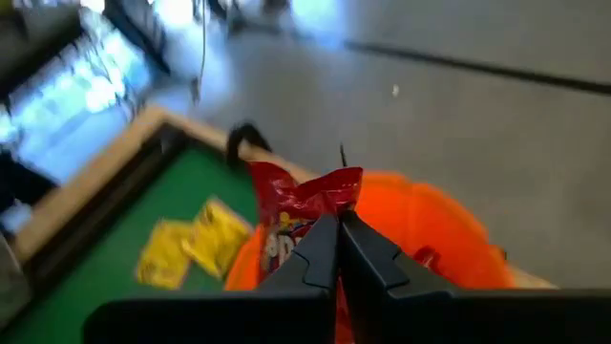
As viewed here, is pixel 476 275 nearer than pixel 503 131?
Yes

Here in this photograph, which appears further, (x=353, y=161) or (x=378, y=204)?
(x=353, y=161)

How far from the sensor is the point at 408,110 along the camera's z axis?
5.085 feet

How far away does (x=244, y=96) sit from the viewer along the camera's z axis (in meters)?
1.98

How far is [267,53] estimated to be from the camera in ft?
7.19

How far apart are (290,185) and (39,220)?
1.910 ft

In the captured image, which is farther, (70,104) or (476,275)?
(70,104)

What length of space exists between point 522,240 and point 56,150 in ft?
9.20

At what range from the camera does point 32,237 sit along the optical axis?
48.3 cm

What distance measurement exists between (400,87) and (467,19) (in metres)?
0.66

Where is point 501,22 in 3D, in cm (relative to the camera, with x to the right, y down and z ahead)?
(107.8, -84.7, 173.1)

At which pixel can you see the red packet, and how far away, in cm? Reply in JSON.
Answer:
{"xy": [301, 206], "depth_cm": 12.3}

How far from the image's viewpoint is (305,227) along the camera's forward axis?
12.0 centimetres

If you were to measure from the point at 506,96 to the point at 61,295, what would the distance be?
170.1cm

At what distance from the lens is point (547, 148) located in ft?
4.07

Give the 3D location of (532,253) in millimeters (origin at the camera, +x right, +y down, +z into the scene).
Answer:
(757, 279, 1048)

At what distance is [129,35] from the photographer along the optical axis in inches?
86.15

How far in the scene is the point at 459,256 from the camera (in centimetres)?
21.6
